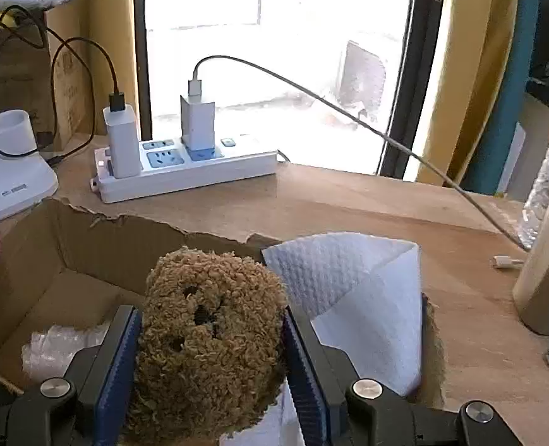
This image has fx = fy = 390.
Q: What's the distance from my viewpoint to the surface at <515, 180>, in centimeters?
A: 106.6 cm
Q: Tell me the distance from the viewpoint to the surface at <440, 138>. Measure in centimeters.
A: 89.2 cm
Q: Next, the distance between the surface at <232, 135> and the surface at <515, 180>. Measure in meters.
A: 1.038 m
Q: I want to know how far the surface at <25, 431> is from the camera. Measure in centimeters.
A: 5.6 cm
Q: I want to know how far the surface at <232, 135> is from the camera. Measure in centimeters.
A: 43.3 cm
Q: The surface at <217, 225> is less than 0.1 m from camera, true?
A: no
